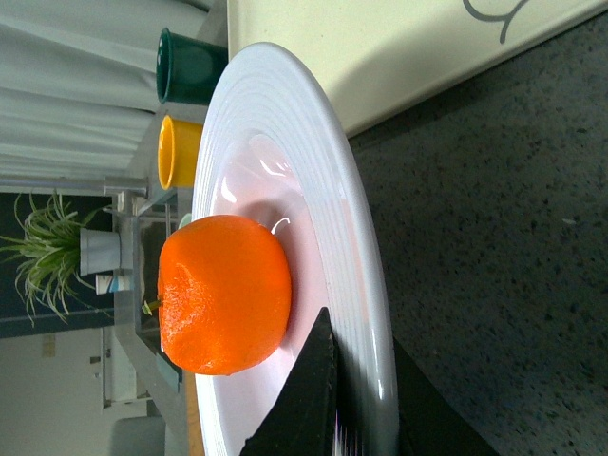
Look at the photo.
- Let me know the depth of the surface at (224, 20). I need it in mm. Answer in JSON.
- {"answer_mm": 439}
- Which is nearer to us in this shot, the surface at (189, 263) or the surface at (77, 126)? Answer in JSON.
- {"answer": "surface at (189, 263)"}
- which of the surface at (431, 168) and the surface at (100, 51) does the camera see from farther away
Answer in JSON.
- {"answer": "surface at (100, 51)"}
